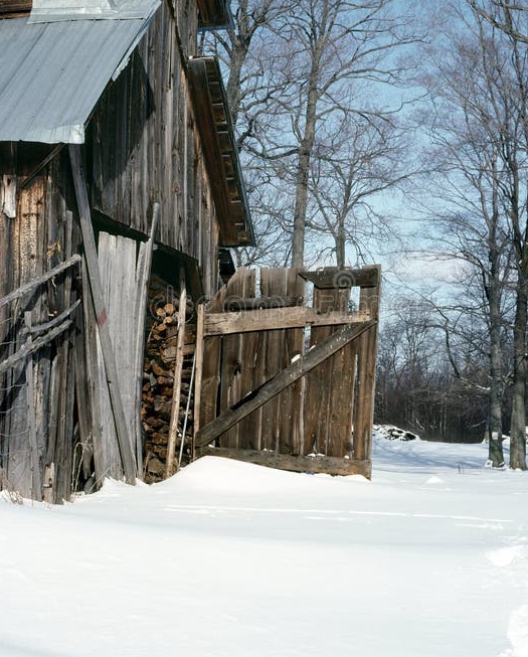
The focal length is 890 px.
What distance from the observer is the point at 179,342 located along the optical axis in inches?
405

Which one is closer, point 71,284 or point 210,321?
point 71,284

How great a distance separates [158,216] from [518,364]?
1186 cm

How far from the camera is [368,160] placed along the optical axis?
23.1 metres

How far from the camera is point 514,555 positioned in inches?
219

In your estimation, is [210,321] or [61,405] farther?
[210,321]

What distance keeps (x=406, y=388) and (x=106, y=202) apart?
131 ft

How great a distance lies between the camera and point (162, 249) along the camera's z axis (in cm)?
983

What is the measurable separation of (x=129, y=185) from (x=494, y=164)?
512 inches

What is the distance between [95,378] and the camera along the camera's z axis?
7.99 metres

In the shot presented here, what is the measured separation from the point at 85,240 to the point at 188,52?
13.3ft

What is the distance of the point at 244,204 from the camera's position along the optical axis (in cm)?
1157

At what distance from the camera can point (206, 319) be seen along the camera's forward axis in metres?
10.3

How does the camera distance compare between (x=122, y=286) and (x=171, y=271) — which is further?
(x=171, y=271)

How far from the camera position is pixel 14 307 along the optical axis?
7.00 meters

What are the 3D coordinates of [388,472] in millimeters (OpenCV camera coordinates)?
(1619, 1865, 11635)

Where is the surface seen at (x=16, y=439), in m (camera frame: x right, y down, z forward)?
(-1.91, 0.85, 6.98)

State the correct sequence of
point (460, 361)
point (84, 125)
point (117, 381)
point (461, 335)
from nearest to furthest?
point (84, 125) < point (117, 381) < point (461, 335) < point (460, 361)

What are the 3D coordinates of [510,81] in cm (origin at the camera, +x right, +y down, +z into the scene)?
(528, -528, 1886)

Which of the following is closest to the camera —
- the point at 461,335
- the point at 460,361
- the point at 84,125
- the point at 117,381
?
the point at 84,125

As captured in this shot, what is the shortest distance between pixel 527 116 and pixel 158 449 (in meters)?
12.0

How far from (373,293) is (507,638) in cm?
585

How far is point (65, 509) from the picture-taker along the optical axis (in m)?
6.51
